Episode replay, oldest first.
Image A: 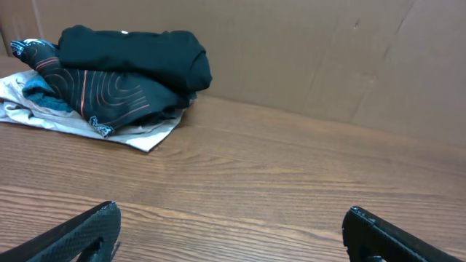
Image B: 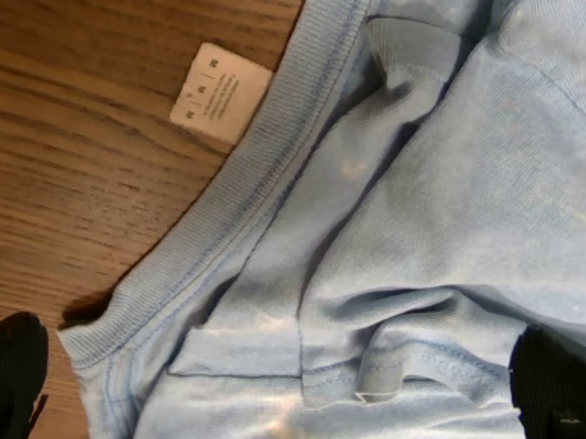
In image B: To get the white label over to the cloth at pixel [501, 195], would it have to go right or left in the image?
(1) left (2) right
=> (2) right
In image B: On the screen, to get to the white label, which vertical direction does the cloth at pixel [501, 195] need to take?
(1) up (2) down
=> (1) up
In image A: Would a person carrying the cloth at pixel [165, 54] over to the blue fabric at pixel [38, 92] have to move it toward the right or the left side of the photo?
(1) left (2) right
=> (1) left
